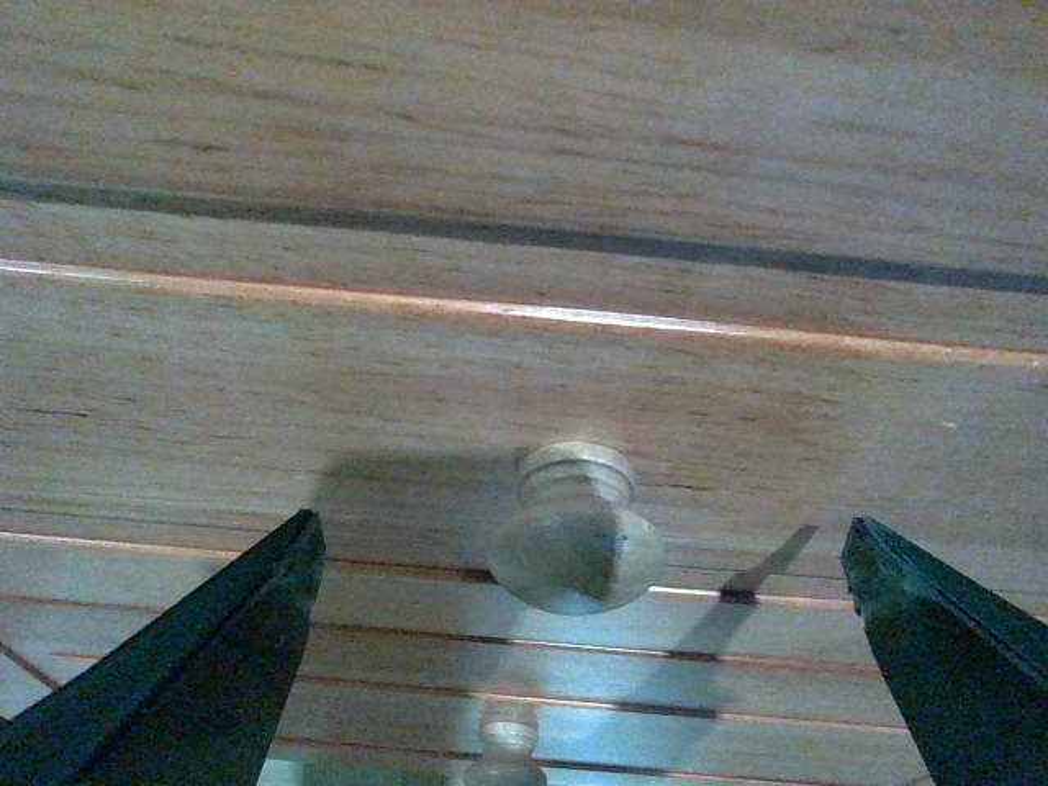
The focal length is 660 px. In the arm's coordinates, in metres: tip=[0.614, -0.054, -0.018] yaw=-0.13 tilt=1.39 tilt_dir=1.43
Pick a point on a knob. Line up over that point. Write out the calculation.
Knob: at (577, 542)
Going straight down, the gripper lands at: (580, 539)
Offset right in the image ≈ -0.003 m
Offset up in the image ≈ -0.008 m
Image right, in the arm's axes = (cos(yaw), sin(yaw)) = (cos(-0.13), sin(-0.13)) = (0.992, -0.130)
Image up, in the arm's axes = (-sin(yaw), cos(yaw)) = (0.130, 0.992)
Move = offset right · image right + offset up · image up = -0.003 · (0.992, -0.130) + (-0.008) · (0.130, 0.992) = (-0.004, -0.008) m
Goal = tip + move = (0.614, -0.054) + (-0.004, -0.008) = (0.610, -0.062) m
Distance to move = √((-0.004)² + (-0.008)²) = 0.009 m
Lined up already (within 0.02 m)? 0.009 < 0.02, so yes
